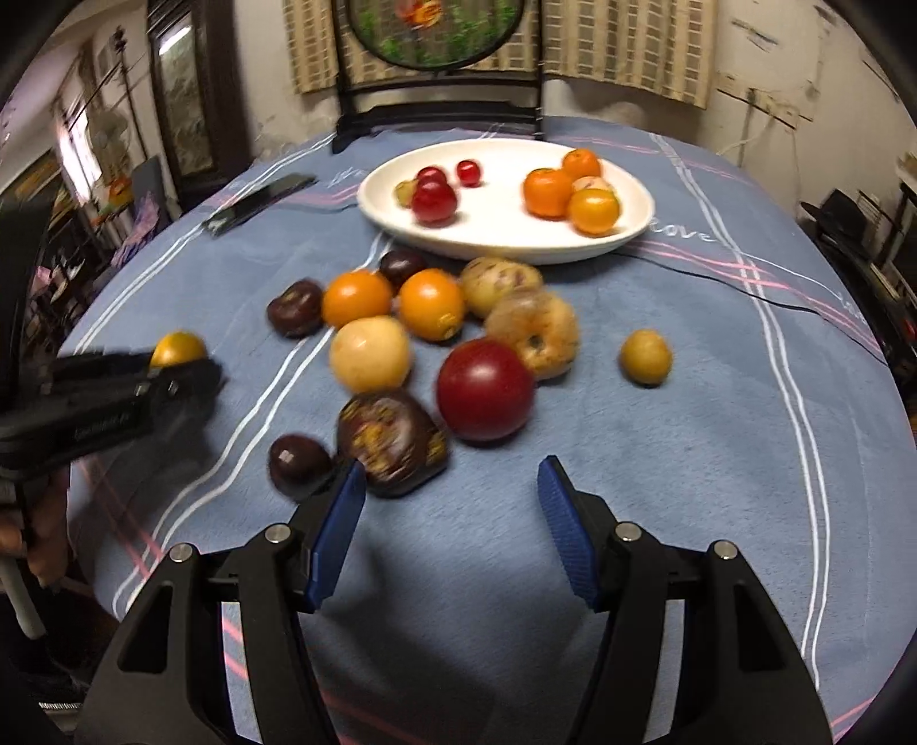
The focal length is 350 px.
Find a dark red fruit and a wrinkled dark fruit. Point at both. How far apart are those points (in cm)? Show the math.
Dark red fruit: pixel (485, 391), depth ~ 13.1 cm
Wrinkled dark fruit: pixel (387, 430), depth ~ 13.2 cm
Gap across the image ~ 4.0 cm
Depth gap = 13.2 - 13.1 = 0.1 cm
Straight-line distance = sqrt(gap across the image**2 + depth gap**2) = sqrt(4.0**2 + 0.1**2) = 4.0 cm
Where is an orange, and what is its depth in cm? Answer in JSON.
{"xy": [361, 293], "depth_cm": 17.6}
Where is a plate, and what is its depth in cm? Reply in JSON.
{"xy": [492, 223], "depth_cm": 26.5}
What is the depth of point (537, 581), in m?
0.111
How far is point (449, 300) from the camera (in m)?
0.175
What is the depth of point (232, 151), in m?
1.100
